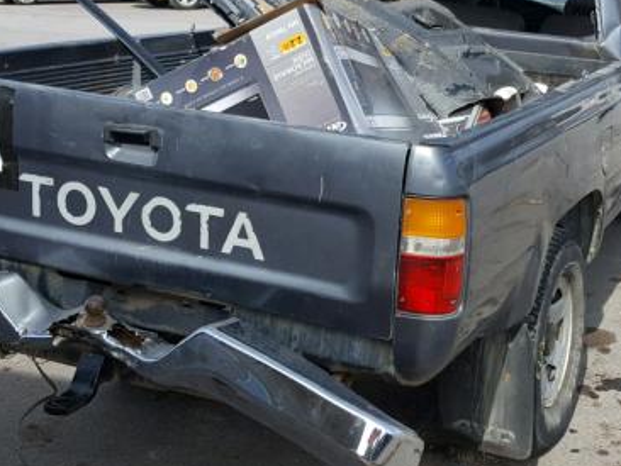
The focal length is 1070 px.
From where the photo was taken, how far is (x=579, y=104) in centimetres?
373

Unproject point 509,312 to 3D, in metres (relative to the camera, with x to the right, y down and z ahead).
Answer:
(0.61, 0.25, 3.28)

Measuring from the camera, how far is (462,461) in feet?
12.8

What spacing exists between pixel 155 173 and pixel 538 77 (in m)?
2.48

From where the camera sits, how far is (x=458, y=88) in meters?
3.95

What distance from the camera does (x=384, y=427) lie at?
8.59ft

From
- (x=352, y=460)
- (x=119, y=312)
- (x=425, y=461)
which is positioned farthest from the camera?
(x=425, y=461)

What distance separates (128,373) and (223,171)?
72cm

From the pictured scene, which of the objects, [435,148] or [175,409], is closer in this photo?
[435,148]

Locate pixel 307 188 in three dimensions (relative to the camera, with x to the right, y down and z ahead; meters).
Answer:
(-0.01, -0.12, 2.84)

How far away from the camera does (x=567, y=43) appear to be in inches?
190

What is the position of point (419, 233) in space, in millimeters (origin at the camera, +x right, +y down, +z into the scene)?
(281, 0, 2755)

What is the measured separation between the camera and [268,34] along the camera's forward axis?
3.46 m

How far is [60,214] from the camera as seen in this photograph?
10.8ft

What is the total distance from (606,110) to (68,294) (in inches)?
83.4

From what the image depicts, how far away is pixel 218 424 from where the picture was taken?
422 centimetres

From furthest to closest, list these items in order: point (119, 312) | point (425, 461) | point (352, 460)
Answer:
point (425, 461) → point (119, 312) → point (352, 460)

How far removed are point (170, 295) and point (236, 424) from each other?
44.4 inches

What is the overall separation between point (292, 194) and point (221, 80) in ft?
2.78

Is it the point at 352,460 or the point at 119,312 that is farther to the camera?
the point at 119,312

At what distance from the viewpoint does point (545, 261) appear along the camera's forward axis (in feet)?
11.8

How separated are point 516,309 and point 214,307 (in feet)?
3.04

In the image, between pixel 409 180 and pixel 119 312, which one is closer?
pixel 409 180
